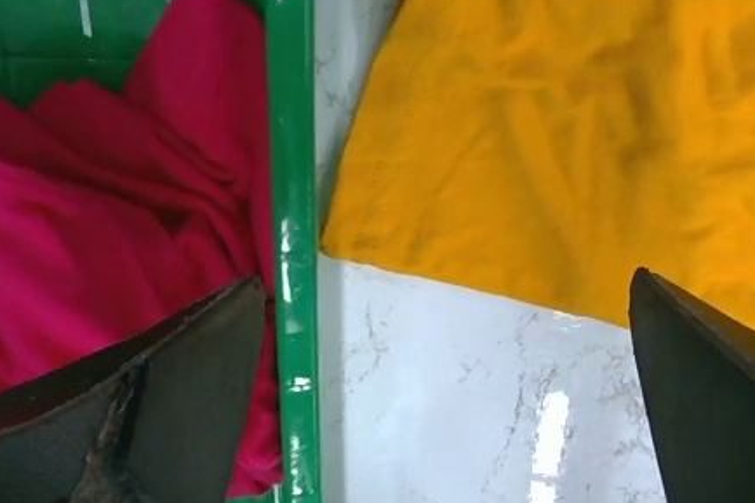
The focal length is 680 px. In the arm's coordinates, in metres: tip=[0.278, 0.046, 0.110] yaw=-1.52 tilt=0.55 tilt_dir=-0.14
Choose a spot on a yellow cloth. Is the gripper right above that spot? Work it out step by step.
Yellow cloth: pixel (691, 49)
Where the gripper would land: (414, 163)
Offset right in the picture ~ 0.097 m
Offset up in the picture ~ 0.039 m
Picture right, in the arm's axes = (cos(yaw), sin(yaw)) = (cos(-1.52), sin(-1.52)) = (0.051, -0.999)
Picture up, in the arm's axes = (-sin(yaw), cos(yaw)) = (0.999, 0.051)
Move = offset right * picture right + offset up * picture up = 0.097 * (0.051, -0.999) + 0.039 * (0.999, 0.051) = (0.044, -0.095) m
Target = tip + move = (0.278, 0.046) + (0.044, -0.095) = (0.322, -0.049) m
Distance to move = sqrt(0.044**2 + (-0.095)**2) = 0.105 m
Lined up (within 0.02 m)? 0.105 >= 0.02, so no
